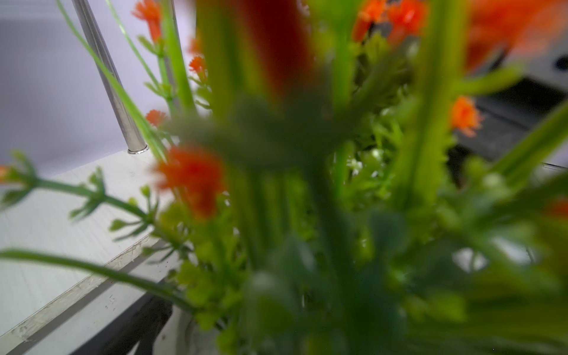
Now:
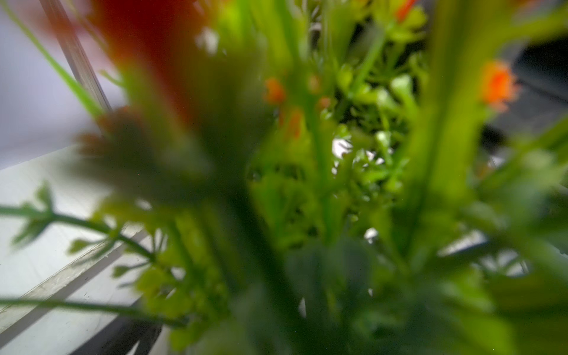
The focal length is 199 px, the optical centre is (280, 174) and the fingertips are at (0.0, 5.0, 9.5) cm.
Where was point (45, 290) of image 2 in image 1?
[81, 289]
